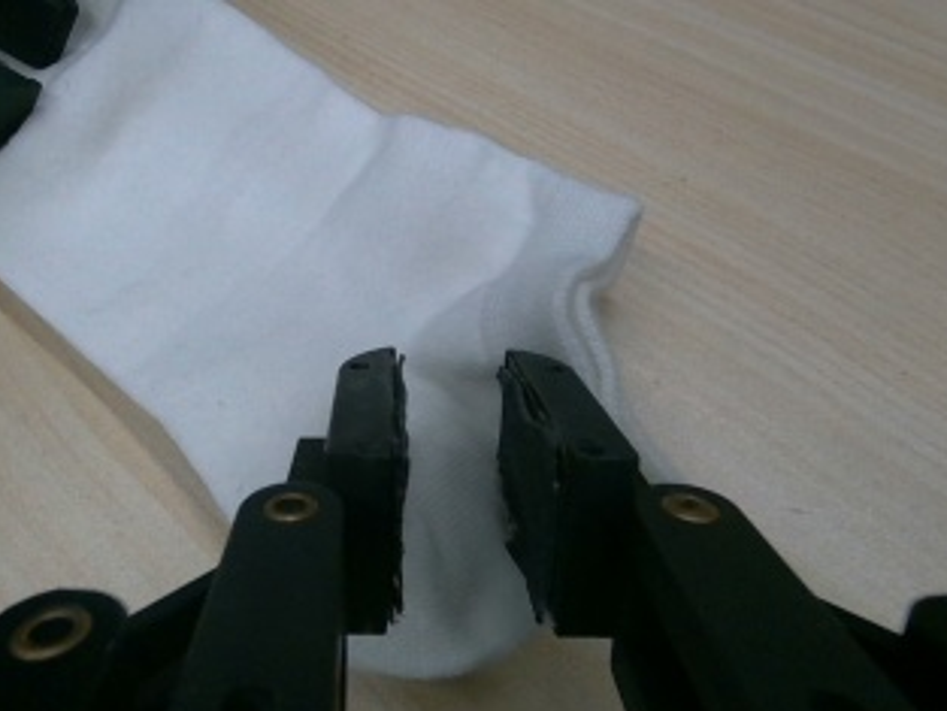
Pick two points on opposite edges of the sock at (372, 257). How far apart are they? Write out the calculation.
Physical span ≈ 7.5 cm
Edges: (174, 441), (494, 145)
Apparent span = sqrt((494 - 174)^2 + (441 - 145)^2) = 436 px
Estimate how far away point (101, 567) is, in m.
0.120
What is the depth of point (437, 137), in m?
0.121
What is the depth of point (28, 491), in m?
0.128
